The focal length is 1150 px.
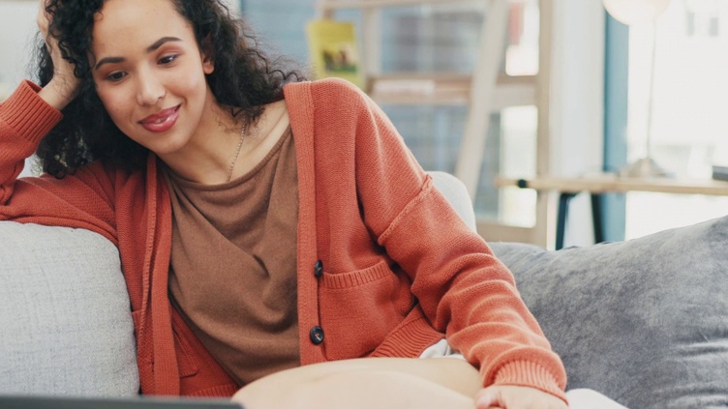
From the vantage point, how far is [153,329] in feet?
5.41

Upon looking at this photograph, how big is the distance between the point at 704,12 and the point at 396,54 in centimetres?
118

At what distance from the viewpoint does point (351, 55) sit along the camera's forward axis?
12.8 ft

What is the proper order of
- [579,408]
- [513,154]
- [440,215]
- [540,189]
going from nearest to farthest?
[579,408] → [440,215] → [540,189] → [513,154]

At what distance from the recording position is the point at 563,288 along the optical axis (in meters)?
1.67

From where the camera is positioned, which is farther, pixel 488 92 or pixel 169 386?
pixel 488 92

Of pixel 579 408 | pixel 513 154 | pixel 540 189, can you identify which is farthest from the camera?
pixel 513 154

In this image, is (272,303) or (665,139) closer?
(272,303)

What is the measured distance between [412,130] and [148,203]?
2700mm

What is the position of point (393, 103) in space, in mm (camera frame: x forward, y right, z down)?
(3813, 96, -331)

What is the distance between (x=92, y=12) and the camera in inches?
63.9

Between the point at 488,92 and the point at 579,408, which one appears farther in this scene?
the point at 488,92

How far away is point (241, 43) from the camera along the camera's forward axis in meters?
1.79

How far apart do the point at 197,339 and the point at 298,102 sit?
1.25ft

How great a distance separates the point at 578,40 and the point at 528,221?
62 cm

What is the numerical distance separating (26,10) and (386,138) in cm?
343

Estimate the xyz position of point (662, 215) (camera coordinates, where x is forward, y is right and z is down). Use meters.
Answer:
(3.65, 0.93, 0.03)

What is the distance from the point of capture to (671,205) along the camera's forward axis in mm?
3628

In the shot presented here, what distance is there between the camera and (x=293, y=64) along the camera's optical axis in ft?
6.30

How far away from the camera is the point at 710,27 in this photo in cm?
347

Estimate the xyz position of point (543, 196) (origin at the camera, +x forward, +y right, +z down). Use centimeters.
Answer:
(337, 52, -2)

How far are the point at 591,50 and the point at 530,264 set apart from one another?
2079 mm

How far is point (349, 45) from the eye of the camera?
3.90 metres
